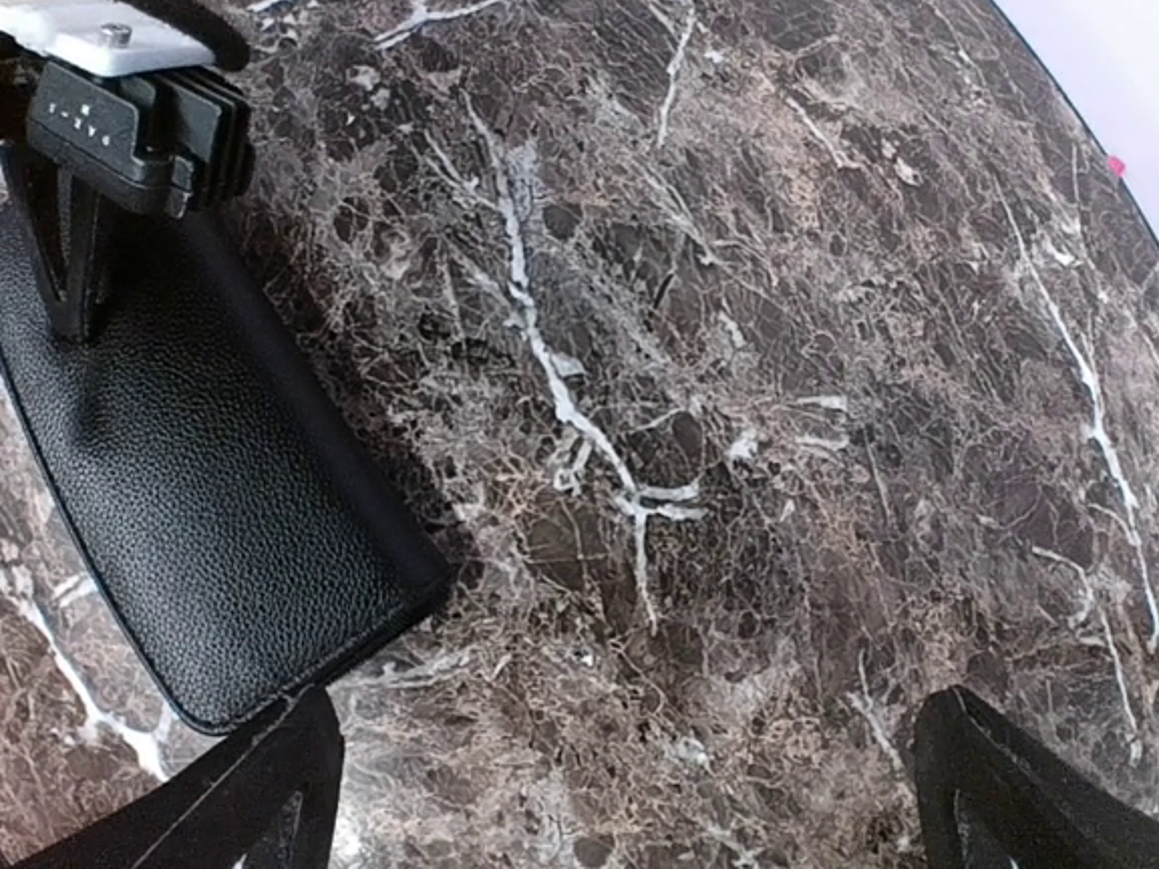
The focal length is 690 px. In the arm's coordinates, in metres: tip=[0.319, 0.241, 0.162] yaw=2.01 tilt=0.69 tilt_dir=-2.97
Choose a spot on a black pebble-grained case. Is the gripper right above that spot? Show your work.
Black pebble-grained case: pixel (256, 558)
Spot straight below the gripper: (539, 621)
Gap right in the image ≈ -0.094 m
Gap up in the image ≈ 0.020 m
Image right, in the arm's axes = (cos(yaw), sin(yaw)) = (cos(2.01), sin(2.01)) = (-0.425, 0.905)
Image up, in the arm's axes = (-sin(yaw), cos(yaw)) = (-0.905, -0.425)
Move = gap right · image right + gap up · image up = -0.094 · (-0.425, 0.905) + 0.020 · (-0.905, -0.425) = (0.022, -0.094) m
Goal = tip + move = (0.319, 0.241) + (0.022, -0.094) = (0.341, 0.147) m
Distance to move = √(0.022² + (-0.094)²) = 0.097 m
Lined up (within 0.02 m)? 0.097 ≥ 0.02, so no
